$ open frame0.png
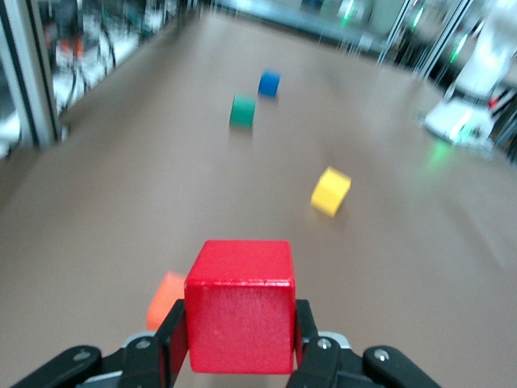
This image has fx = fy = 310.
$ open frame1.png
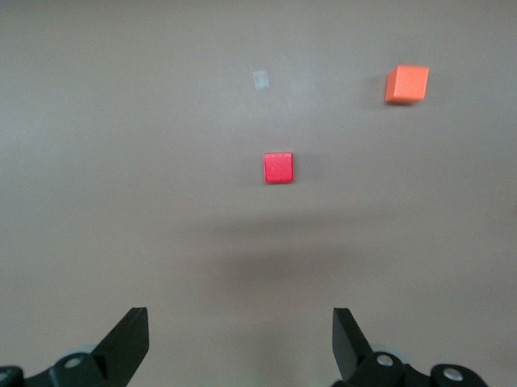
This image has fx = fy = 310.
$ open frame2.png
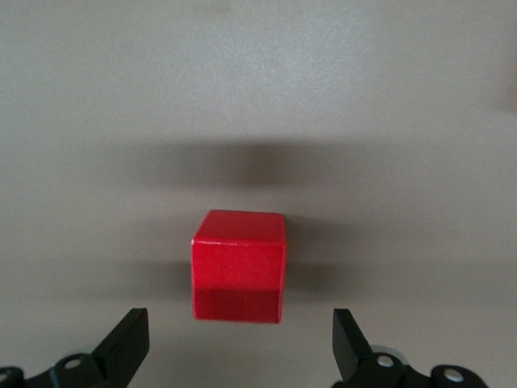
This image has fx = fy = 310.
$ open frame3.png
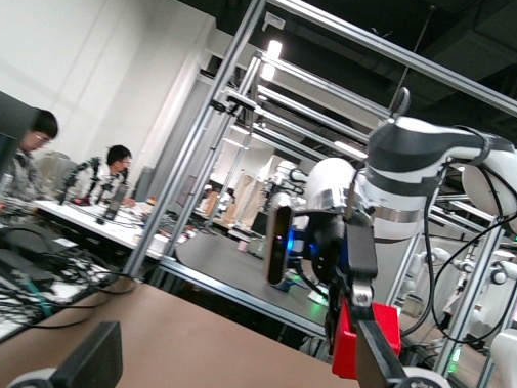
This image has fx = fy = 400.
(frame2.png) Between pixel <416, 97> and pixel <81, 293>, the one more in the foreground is pixel <416, 97>.
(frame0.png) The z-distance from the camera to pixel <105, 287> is 0.36 m.
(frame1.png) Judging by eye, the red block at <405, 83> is 0.50 m from the camera.
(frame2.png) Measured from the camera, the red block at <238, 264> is 0.17 m away.
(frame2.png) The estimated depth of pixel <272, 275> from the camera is 0.17 m.
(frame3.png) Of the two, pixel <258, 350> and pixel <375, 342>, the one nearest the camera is pixel <375, 342>.
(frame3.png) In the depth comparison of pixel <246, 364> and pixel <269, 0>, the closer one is pixel <246, 364>.
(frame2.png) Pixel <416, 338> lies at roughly 0.23 m from the camera.
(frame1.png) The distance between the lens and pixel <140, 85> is 0.58 m.
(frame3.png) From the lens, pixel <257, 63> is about 1.99 m away.
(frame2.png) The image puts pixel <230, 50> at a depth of 0.18 m.
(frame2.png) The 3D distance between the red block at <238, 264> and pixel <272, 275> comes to 0.02 m.
